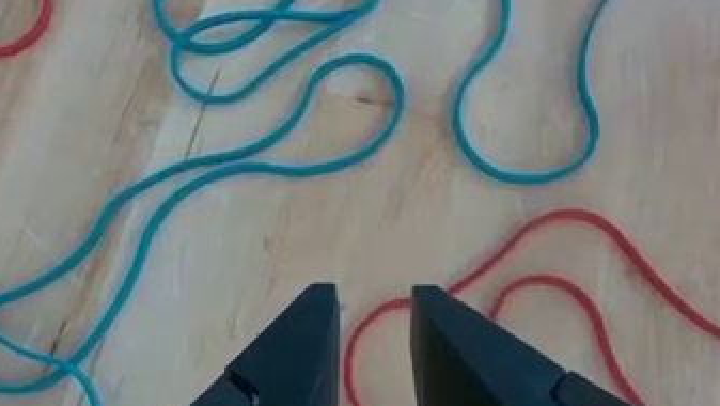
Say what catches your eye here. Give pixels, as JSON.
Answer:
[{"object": "red band", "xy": [599, 330]}]

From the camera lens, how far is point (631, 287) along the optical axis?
0.195 metres

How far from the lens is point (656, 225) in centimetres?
20.1

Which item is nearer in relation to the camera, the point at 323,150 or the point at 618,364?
the point at 618,364

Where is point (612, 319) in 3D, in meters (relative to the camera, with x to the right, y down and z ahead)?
(0.068, 0.031, 0.192)

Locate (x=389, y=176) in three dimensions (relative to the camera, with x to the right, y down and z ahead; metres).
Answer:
(0.008, -0.008, 0.205)

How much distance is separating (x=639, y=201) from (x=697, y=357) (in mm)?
45

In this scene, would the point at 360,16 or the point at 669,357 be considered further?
the point at 360,16

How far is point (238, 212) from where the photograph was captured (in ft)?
0.658

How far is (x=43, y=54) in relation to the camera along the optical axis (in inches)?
8.59

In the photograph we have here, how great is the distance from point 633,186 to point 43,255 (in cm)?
17.1

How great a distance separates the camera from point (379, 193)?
203mm

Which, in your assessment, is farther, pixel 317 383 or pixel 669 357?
pixel 669 357

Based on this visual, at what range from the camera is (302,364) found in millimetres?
76

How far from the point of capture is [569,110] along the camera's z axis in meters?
0.213

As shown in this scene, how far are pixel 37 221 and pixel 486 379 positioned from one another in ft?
0.539

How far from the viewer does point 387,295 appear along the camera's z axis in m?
0.193

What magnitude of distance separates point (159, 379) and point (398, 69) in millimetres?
115
